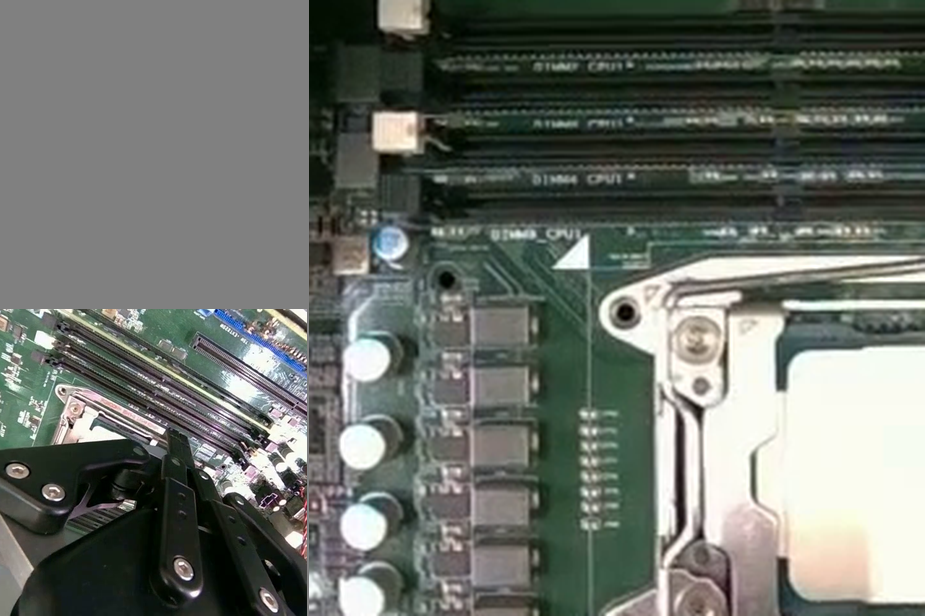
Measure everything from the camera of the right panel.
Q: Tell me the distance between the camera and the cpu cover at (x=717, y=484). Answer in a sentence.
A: The photo places the cpu cover at (x=717, y=484) at a depth of 17.9 centimetres.
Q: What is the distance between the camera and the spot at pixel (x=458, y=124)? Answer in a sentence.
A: The z-distance from the camera to the spot at pixel (x=458, y=124) is 18.5 centimetres.
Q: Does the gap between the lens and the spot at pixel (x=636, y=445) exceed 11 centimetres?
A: yes
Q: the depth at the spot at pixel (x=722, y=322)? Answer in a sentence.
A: Seen from the camera, the spot at pixel (x=722, y=322) lies at a depth of 17.9 centimetres.
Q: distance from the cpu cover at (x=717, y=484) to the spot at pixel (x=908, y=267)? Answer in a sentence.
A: Taking depth into account, the cpu cover at (x=717, y=484) and the spot at pixel (x=908, y=267) are 5.1 centimetres apart.
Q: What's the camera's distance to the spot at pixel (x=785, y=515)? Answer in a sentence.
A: The distance from the camera to the spot at pixel (x=785, y=515) comes out to 17.7 centimetres.
